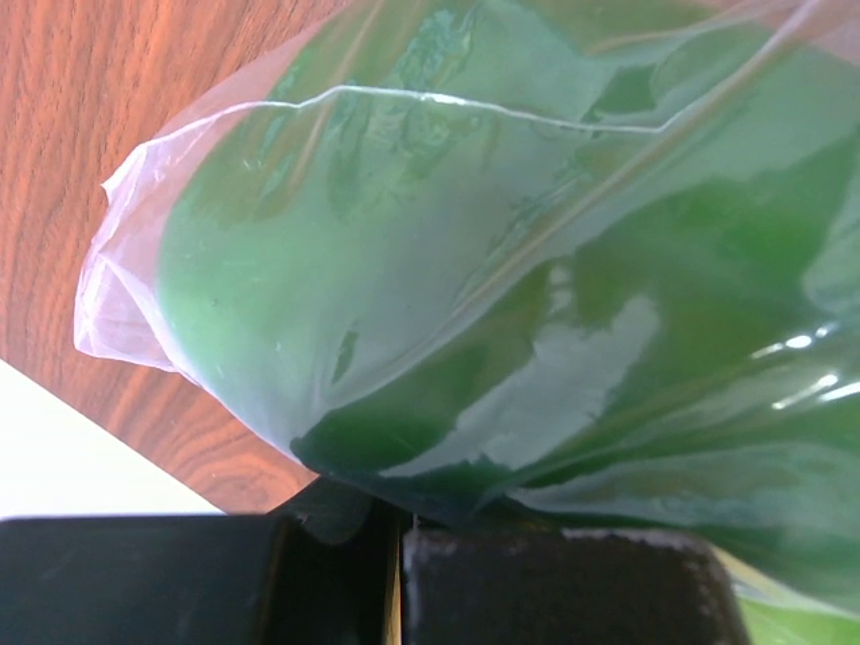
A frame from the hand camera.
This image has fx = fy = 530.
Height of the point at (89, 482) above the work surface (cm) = 1.7
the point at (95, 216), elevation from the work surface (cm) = 0.0
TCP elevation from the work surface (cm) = 2.1
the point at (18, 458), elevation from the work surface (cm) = 2.6
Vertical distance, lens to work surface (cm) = 10.6
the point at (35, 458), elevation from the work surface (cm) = 2.2
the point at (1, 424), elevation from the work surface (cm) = 1.7
